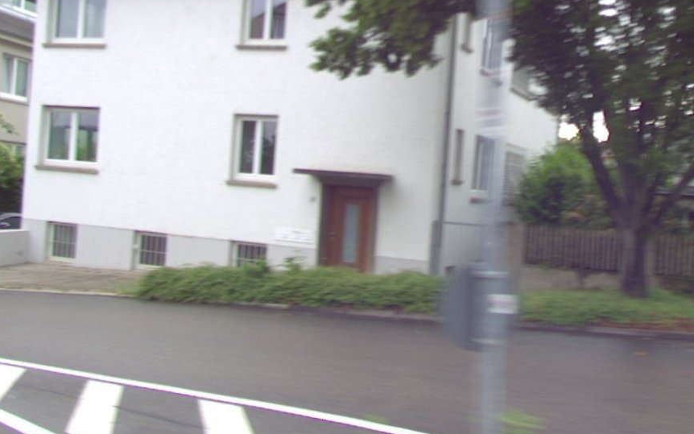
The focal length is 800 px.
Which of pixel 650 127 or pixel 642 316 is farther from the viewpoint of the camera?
pixel 650 127

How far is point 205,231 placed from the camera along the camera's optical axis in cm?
1896

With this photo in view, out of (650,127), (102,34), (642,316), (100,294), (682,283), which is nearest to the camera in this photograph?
(642,316)

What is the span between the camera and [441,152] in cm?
1671

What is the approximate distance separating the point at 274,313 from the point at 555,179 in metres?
8.25

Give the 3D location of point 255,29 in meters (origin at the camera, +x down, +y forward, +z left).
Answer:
(-4.34, 19.28, 2.11)

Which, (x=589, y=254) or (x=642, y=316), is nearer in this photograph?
(x=642, y=316)

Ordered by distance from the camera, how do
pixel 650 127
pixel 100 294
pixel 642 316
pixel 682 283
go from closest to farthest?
1. pixel 642 316
2. pixel 650 127
3. pixel 682 283
4. pixel 100 294

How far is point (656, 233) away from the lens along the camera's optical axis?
11.2 meters

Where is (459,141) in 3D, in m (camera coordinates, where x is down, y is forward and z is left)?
(-1.68, 17.99, -2.59)

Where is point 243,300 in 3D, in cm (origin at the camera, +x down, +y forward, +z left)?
(138, 1401, 171)

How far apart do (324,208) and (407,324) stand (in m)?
5.93

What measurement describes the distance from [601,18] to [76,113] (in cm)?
1464

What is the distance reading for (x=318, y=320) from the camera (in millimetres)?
12942

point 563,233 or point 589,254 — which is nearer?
point 589,254

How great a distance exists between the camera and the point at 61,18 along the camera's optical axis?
850 inches

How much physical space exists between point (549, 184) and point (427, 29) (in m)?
8.77

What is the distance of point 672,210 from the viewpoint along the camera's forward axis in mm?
11135

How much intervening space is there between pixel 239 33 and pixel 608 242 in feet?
30.8

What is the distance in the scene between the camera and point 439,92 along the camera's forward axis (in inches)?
646

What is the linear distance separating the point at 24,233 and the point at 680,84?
16.4 metres

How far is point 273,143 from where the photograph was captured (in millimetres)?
20447

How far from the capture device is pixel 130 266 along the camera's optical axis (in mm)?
19935
